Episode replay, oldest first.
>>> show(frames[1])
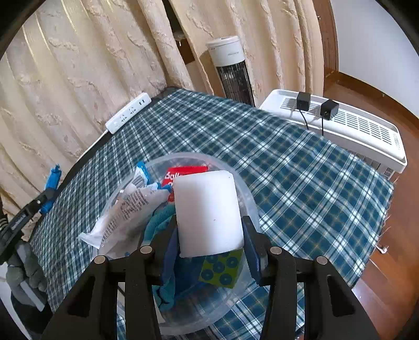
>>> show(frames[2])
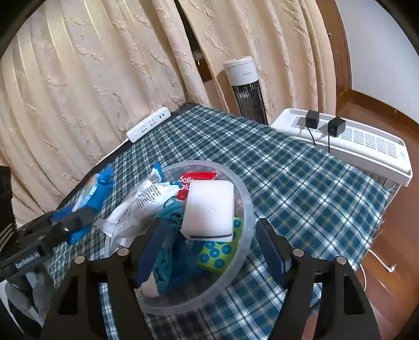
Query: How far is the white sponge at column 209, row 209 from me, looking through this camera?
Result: Around 5.7 in
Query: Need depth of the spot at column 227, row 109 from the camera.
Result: Around 25.1 in
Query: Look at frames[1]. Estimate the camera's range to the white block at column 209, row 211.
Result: Around 4.2 in
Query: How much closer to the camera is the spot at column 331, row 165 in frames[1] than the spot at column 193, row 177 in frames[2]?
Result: 3.3 in
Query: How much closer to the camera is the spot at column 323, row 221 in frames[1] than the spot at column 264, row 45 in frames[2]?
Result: 16.3 in
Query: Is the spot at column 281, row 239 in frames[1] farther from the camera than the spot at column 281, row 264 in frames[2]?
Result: Yes
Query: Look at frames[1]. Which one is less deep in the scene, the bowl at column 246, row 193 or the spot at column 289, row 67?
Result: The bowl at column 246, row 193
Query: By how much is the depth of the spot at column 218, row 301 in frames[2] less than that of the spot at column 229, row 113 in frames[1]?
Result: 6.4 in
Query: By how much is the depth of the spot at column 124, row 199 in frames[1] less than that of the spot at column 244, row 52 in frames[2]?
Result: 14.0 in
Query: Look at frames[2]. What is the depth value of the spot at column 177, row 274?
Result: Around 5.9 in
